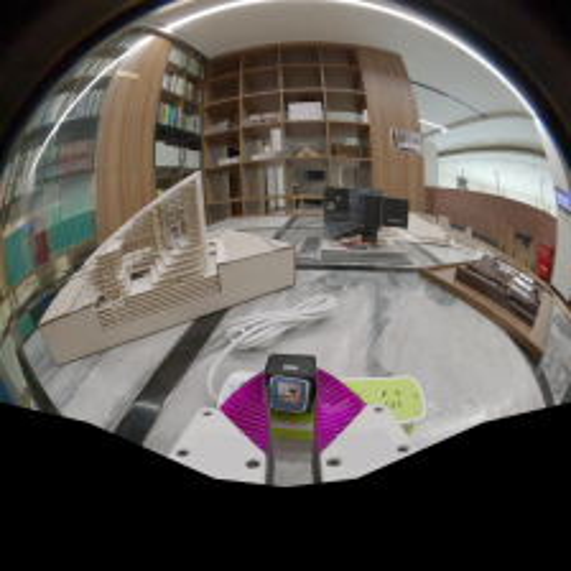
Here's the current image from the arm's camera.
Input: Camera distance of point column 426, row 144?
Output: Somewhere near 506.7 centimeters.
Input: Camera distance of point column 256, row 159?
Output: Somewhere near 244.7 centimeters.
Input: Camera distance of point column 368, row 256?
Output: Somewhere near 65.0 centimeters.
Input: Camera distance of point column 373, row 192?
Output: Somewhere near 70.1 centimeters.
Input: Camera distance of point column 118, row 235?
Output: Somewhere near 33.9 centimeters.
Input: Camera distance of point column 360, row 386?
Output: Somewhere near 19.3 centimeters.
